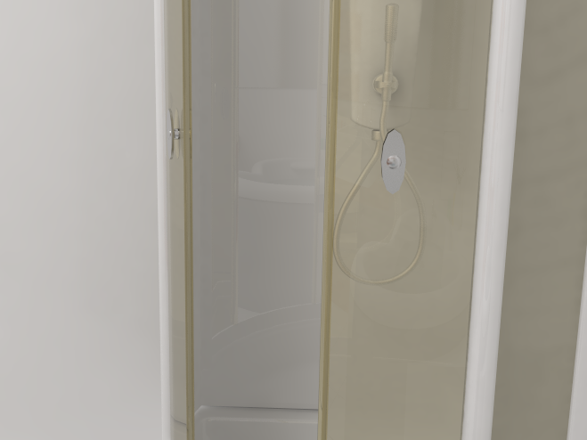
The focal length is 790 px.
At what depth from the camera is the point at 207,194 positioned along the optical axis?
7.40 ft

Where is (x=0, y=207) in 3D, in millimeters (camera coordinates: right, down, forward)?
(-861, -38, 2299)

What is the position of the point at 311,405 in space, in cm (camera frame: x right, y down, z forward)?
(5, 56, 239)

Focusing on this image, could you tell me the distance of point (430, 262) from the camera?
138 cm

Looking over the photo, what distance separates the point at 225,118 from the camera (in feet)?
7.24

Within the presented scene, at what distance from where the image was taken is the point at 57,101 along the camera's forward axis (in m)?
2.23

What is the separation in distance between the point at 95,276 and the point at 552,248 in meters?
1.42

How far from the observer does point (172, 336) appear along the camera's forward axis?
6.19 feet

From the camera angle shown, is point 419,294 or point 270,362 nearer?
point 419,294

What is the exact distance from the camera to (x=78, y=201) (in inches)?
90.2

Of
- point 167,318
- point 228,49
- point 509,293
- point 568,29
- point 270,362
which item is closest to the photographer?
point 568,29

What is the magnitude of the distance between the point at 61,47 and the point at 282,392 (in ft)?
3.91

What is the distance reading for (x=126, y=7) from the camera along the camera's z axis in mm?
2174

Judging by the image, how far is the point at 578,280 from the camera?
140 centimetres

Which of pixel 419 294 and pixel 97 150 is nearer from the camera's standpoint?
pixel 419 294

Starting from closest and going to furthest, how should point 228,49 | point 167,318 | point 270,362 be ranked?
point 167,318 → point 228,49 → point 270,362

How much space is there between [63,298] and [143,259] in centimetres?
28

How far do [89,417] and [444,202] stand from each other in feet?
5.05

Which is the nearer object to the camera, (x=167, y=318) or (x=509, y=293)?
(x=509, y=293)

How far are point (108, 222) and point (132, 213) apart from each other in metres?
0.08

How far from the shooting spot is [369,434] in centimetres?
146

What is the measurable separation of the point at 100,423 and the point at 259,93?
1.14m

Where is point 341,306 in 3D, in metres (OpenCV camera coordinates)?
(0.09, 0.16, 1.43)
